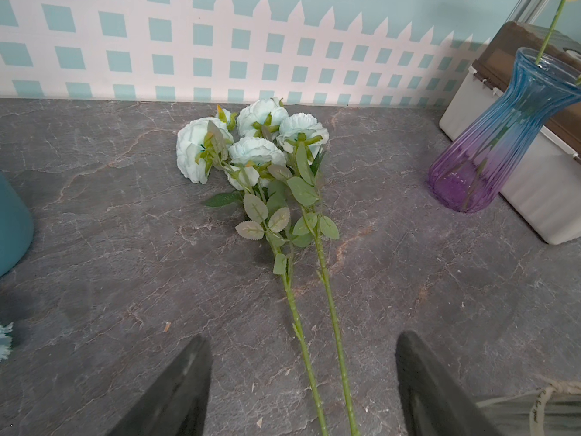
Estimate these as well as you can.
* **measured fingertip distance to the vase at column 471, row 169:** 43.9 cm
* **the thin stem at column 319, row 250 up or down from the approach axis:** down
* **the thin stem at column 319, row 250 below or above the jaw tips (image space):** above
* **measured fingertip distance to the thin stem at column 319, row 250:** 22.6 cm
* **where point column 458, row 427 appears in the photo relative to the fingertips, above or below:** below
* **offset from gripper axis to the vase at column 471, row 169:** 25.7 cm right, 9.1 cm down
